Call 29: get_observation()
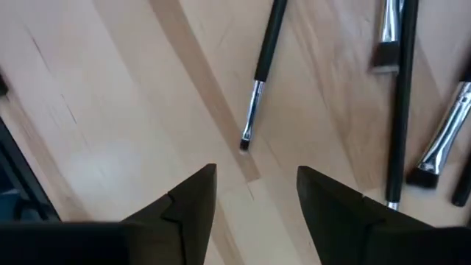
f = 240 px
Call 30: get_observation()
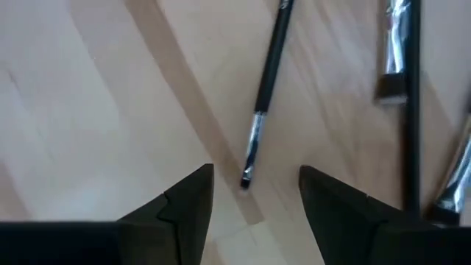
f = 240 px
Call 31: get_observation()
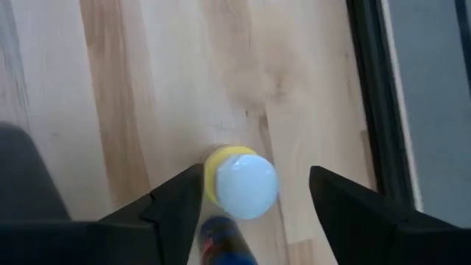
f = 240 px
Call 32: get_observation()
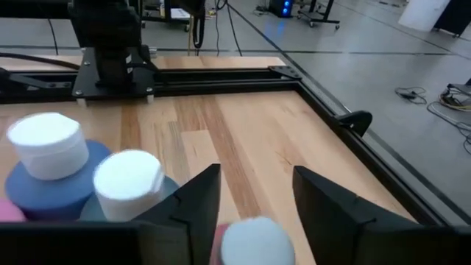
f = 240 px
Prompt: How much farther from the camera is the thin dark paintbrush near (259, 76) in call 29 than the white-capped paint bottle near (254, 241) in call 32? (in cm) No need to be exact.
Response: 3 centimeters.

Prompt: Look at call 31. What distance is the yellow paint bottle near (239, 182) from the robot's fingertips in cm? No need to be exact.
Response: Roughly 2 centimeters.

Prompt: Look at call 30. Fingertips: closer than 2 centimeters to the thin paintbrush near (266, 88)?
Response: Nope.

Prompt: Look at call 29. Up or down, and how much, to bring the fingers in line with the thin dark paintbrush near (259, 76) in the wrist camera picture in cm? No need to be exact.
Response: Up by 4 centimeters.

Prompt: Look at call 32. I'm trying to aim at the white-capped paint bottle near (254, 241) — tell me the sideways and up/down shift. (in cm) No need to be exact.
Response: Left by 0 centimeters, down by 1 centimeter.

